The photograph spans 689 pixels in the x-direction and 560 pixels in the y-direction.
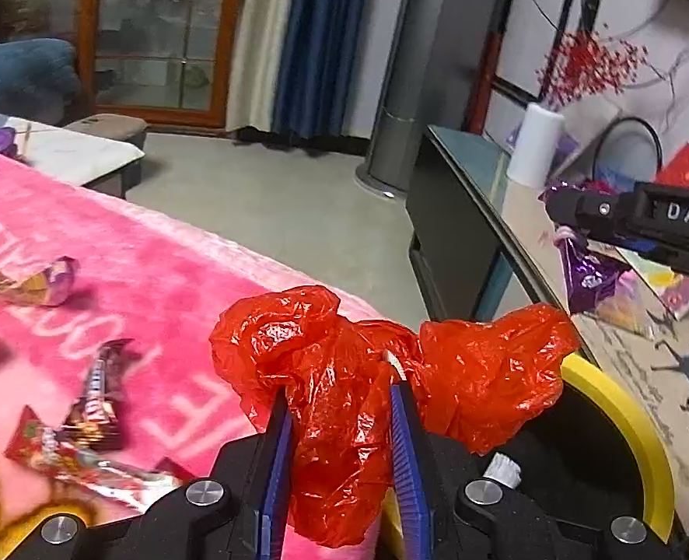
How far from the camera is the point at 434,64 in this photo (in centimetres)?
170.0

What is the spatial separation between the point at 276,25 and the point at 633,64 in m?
1.470

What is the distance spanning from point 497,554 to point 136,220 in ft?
1.316

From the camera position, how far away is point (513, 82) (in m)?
1.687

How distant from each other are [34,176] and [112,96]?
7.386 ft

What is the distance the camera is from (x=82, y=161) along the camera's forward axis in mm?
816

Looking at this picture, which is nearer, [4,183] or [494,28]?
[4,183]

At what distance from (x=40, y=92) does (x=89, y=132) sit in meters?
0.585

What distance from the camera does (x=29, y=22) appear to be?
190.6cm

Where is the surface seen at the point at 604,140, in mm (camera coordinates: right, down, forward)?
(685, -370, 1093)

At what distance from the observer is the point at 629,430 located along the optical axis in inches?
14.15

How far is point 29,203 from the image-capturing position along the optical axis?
38.3 centimetres

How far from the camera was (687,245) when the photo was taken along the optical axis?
0.492 ft

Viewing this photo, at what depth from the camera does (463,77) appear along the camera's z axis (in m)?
1.790

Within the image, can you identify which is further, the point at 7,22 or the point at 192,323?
the point at 7,22

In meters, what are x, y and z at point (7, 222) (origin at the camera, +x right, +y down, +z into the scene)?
(-0.303, -0.054, 0.351)

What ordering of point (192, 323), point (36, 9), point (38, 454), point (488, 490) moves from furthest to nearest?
point (36, 9)
point (192, 323)
point (38, 454)
point (488, 490)

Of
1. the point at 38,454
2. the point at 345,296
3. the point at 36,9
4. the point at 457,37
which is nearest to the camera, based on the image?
the point at 38,454

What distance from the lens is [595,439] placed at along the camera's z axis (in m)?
0.392

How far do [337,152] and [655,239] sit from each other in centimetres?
223.6

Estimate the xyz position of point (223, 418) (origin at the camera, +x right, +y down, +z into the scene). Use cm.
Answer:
(-6.4, 7.3, 24.0)

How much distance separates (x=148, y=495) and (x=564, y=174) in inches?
49.22

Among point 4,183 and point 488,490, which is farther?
point 4,183
